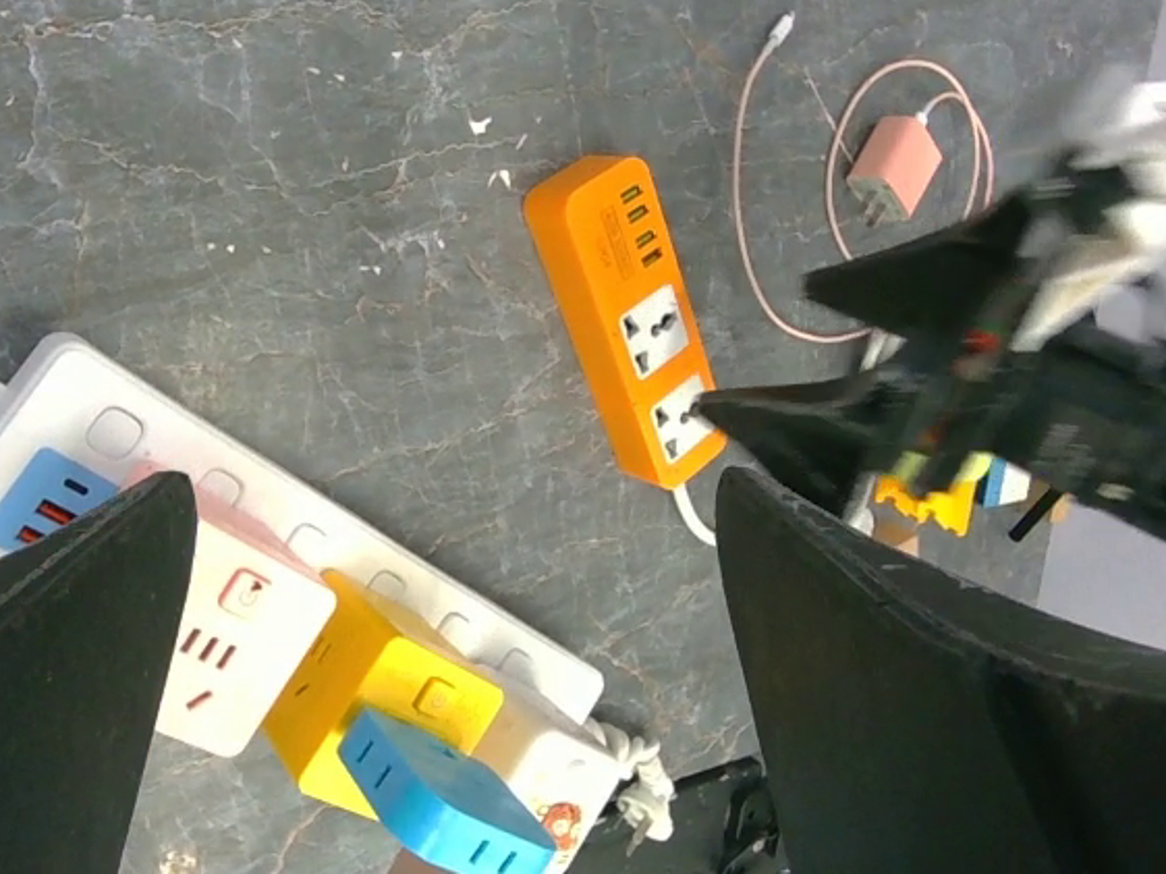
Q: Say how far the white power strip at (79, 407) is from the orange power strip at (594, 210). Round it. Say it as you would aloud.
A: twenty-two centimetres
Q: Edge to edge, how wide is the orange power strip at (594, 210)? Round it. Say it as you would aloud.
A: six centimetres
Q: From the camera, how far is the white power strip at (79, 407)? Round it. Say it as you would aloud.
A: twenty-eight centimetres
